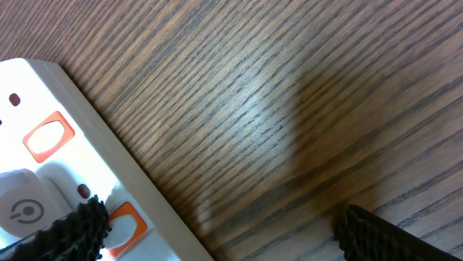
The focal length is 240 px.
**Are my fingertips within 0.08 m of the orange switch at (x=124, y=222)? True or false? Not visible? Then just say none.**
true

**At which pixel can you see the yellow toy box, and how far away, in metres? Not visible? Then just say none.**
none

